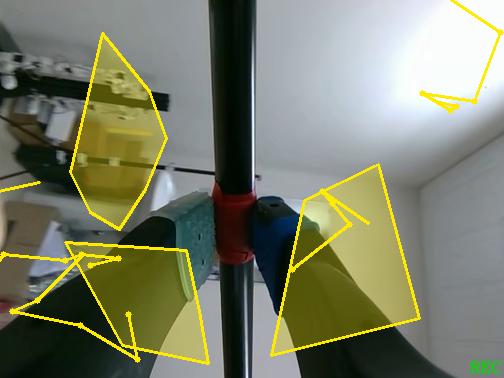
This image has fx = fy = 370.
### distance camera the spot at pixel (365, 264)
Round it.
About 266 cm.

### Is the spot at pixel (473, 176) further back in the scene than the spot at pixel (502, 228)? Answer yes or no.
Yes.

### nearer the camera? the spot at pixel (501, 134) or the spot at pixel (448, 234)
The spot at pixel (501, 134).

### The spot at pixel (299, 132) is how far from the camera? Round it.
About 222 cm.

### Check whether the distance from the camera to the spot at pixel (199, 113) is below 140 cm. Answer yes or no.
No.

